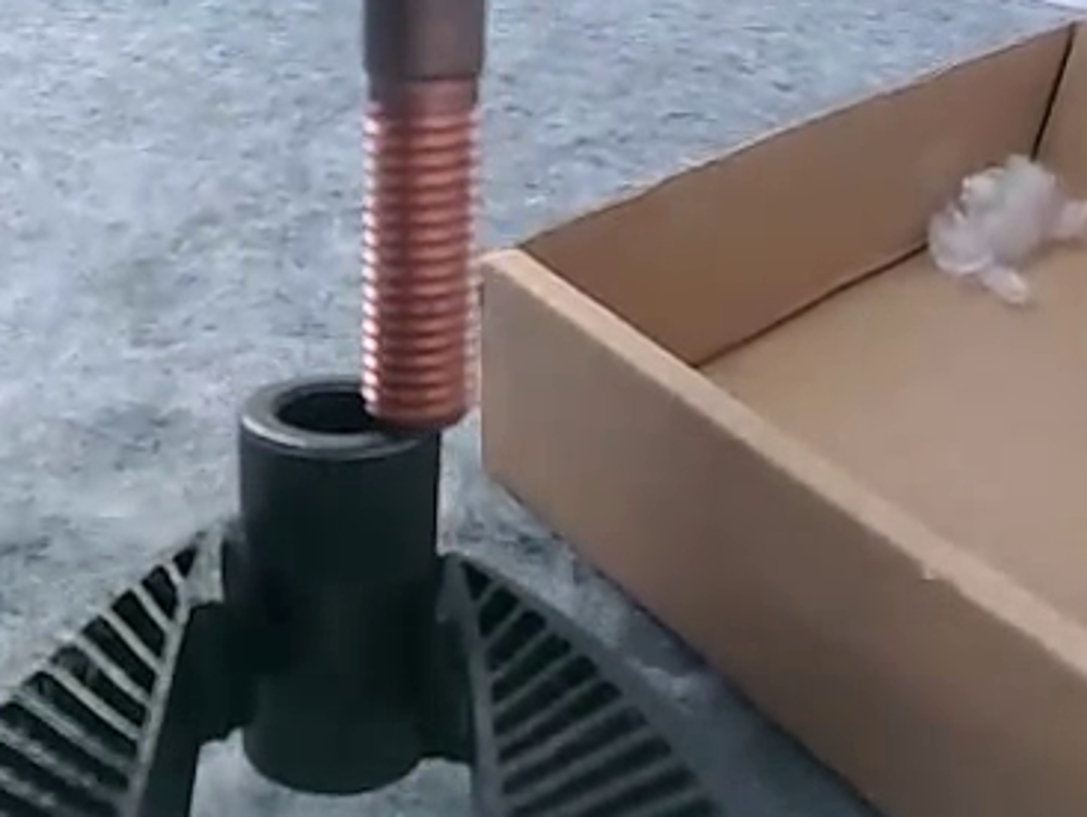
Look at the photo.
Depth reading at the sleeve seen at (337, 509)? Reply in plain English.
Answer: Maybe 108 millimeters.
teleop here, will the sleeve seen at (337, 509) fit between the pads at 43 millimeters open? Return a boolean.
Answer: true
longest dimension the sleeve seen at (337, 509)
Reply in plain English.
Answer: Roughly 37 millimeters.
